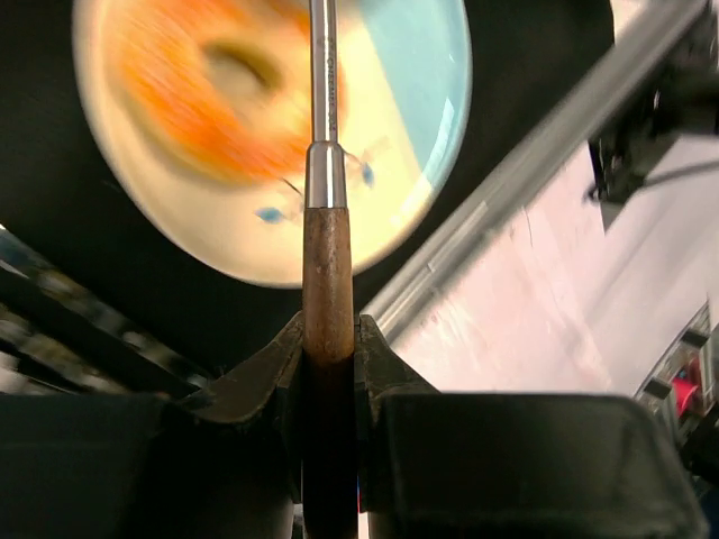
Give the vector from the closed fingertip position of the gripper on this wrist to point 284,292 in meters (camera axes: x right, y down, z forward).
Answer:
(-0.034, -0.006, 0.113)

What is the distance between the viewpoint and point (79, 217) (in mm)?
192

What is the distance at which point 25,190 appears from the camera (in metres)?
0.18

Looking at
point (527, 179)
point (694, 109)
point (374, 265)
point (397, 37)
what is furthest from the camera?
point (694, 109)

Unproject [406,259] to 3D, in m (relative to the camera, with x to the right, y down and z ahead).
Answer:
(0.039, -0.010, 0.313)

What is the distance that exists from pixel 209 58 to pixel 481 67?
189mm

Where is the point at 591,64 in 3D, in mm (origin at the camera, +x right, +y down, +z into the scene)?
(189, -165, 344)

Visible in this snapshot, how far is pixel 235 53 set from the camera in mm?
170

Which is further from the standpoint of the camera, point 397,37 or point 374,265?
point 374,265

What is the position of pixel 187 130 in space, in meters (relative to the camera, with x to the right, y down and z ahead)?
(-0.064, -0.056, 0.170)

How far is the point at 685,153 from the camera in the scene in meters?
0.51

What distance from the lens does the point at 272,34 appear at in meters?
0.17

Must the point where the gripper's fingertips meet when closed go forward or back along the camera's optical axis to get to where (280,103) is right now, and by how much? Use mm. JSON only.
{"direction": "forward", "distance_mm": 36}

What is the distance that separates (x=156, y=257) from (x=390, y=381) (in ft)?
0.55

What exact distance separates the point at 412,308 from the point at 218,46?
22.8 cm

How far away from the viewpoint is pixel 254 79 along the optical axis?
7.05 inches

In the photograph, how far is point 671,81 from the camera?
1.331 feet

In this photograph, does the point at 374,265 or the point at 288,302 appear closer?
the point at 288,302

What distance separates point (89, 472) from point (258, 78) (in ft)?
0.58

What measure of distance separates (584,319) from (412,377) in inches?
19.35

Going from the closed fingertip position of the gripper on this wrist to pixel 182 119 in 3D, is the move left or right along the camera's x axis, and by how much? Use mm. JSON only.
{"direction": "left", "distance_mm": 59}

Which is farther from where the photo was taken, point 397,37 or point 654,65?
point 654,65

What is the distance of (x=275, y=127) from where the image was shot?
18.5 centimetres

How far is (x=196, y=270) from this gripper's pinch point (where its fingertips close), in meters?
0.11

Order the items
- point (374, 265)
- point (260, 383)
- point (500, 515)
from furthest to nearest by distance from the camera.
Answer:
1. point (374, 265)
2. point (260, 383)
3. point (500, 515)

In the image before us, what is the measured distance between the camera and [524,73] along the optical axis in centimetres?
30.7
